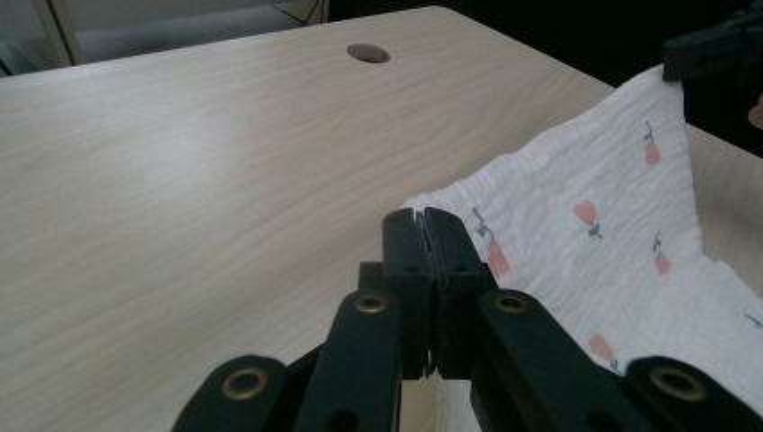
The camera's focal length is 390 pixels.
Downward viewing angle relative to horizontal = 45 degrees
